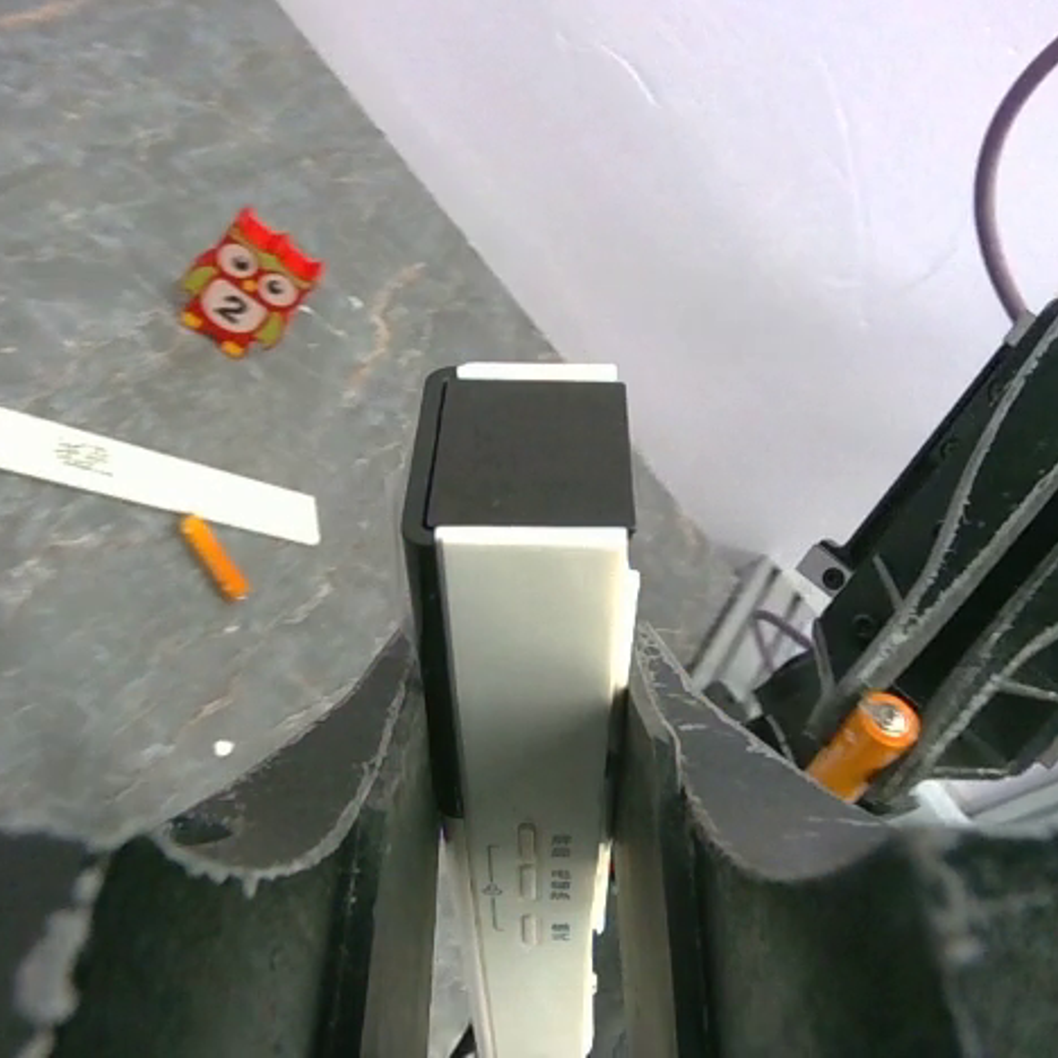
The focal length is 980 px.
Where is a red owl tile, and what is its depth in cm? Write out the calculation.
Pixel: (252, 276)
Edges: (200, 256), (292, 317)
Apparent span = √((292 - 200)² + (317 - 256)²) = 110 px
Actual span ≈ 5.2 cm
Distance = focal length · actual span / apparent span = 980 · 5.2 / 110 = 46.3 cm
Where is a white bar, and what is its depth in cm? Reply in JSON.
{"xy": [39, 448], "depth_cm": 39.5}
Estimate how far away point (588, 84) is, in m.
0.756
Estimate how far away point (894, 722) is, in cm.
17.1
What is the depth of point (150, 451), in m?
0.437
